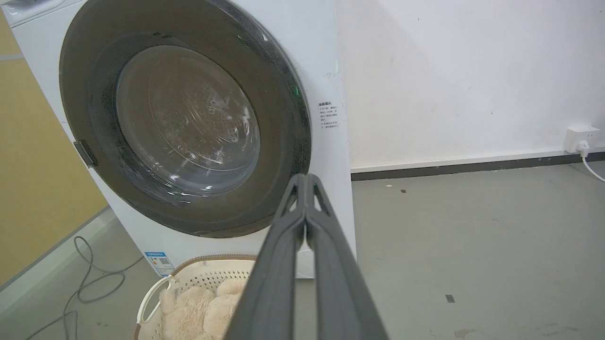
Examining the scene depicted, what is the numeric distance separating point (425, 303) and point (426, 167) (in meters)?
0.58

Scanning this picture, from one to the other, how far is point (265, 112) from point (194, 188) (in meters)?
0.28

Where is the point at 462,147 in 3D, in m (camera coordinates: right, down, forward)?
(0.649, -0.079, 0.921)

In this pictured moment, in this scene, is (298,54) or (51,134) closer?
(298,54)

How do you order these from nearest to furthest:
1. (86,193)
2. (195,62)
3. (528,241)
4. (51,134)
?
(195,62) → (528,241) → (51,134) → (86,193)

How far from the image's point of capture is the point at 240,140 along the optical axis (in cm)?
51.5

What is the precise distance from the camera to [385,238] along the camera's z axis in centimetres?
74.4

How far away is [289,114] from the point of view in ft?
1.22

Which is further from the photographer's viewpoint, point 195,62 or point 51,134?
point 51,134

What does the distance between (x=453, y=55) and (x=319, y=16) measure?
681mm

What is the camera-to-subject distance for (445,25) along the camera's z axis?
73.9cm

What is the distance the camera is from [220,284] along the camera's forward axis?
1.911 ft

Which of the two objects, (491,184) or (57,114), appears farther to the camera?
(491,184)

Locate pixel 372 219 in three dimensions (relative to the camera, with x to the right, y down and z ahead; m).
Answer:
(0.258, 0.187, 0.832)

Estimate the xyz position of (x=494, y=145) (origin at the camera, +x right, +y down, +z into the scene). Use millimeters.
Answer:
(771, -86, 903)

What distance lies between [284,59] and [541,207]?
0.94m

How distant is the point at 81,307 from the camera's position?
697 mm

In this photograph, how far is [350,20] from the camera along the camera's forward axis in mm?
767

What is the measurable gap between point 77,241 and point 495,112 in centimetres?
178.2

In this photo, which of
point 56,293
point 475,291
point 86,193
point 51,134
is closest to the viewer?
point 475,291

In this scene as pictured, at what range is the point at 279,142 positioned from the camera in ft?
1.32

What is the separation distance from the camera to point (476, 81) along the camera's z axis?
2.642 ft

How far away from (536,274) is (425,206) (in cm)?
34.7
